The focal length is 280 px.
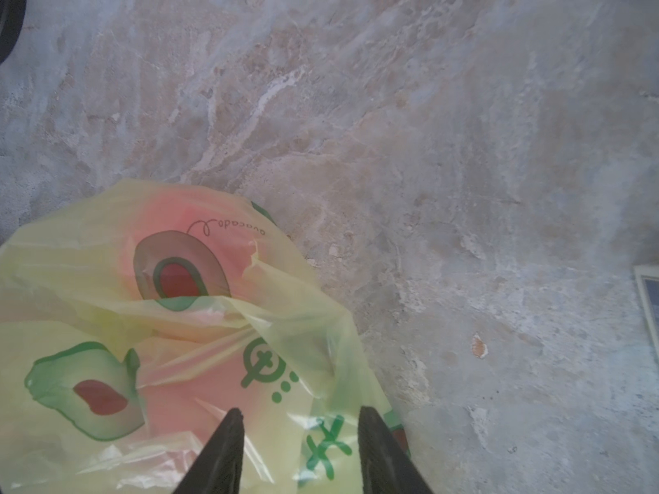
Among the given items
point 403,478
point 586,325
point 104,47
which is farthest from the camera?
point 104,47

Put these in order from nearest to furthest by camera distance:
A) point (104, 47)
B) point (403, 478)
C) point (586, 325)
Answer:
1. point (403, 478)
2. point (586, 325)
3. point (104, 47)

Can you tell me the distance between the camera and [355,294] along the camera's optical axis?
0.567 feet

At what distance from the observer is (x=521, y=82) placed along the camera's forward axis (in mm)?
154

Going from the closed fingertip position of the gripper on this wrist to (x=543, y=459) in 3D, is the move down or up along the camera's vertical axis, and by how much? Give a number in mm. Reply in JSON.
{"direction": "down", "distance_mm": 51}

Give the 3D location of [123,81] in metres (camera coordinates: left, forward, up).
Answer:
(0.160, 0.204, 0.120)

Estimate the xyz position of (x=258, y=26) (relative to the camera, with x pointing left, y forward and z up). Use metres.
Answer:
(0.047, 0.180, 0.132)

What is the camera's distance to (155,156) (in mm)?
200

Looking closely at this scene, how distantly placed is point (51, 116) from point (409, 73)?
0.955 ft

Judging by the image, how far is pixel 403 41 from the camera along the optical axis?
16.4cm

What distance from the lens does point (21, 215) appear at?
234 millimetres

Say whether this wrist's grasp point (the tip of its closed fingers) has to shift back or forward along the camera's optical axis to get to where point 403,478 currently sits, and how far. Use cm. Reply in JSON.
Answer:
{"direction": "back", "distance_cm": 2.9}

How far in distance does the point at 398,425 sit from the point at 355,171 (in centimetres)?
14.4

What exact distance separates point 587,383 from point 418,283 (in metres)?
0.091

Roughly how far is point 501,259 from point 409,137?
79 millimetres

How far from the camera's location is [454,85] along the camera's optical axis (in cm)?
15.9

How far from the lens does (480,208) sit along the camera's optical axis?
15.8 cm

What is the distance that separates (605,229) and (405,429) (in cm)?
14.2

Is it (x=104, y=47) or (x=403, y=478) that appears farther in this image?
(x=104, y=47)

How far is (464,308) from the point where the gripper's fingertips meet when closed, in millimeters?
111

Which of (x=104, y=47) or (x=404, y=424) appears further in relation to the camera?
(x=104, y=47)

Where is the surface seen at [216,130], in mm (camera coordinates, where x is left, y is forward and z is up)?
(79, 189, 75)

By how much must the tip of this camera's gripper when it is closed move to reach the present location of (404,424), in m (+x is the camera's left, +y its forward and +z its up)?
(-0.054, 0.077, -0.046)

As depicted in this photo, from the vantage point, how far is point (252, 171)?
184 millimetres

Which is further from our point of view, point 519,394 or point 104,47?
point 104,47

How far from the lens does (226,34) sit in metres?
0.185

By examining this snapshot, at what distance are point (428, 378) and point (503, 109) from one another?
0.141 m
